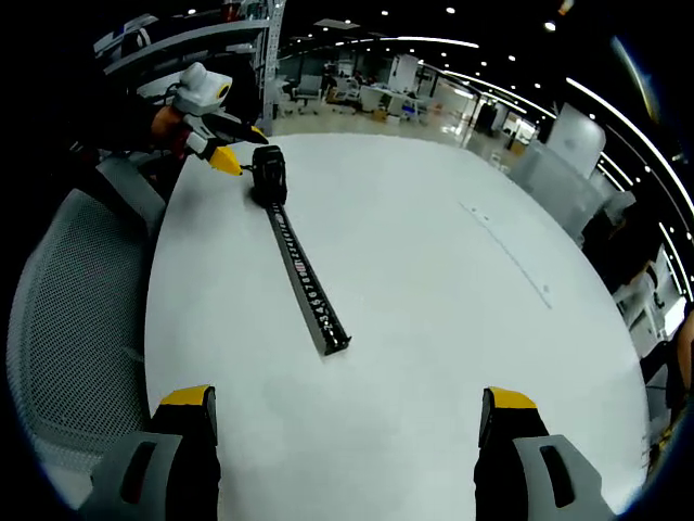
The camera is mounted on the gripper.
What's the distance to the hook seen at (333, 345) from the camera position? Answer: 0.202 meters
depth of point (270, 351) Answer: 0.200 meters
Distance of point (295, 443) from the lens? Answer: 0.152 meters
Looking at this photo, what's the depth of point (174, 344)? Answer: 0.178 meters
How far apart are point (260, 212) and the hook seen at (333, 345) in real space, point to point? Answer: 0.232 meters
